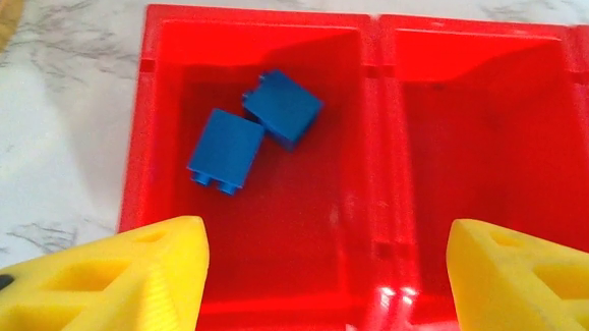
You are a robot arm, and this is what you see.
Prompt: Is the blue lego near column 231, row 139's width under 6 centimeters? Return a boolean.
Response: True

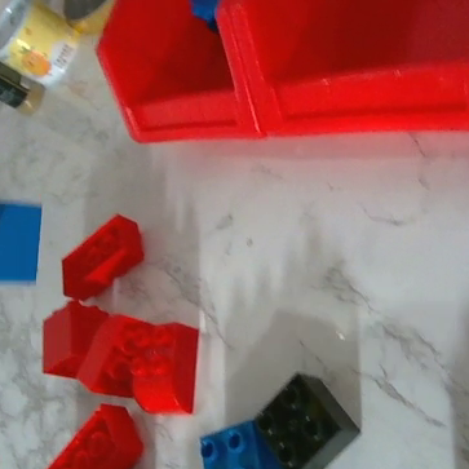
Prompt: Is the small can near column 34, row 40's width under 22 centimeters? Return a boolean.
Response: True

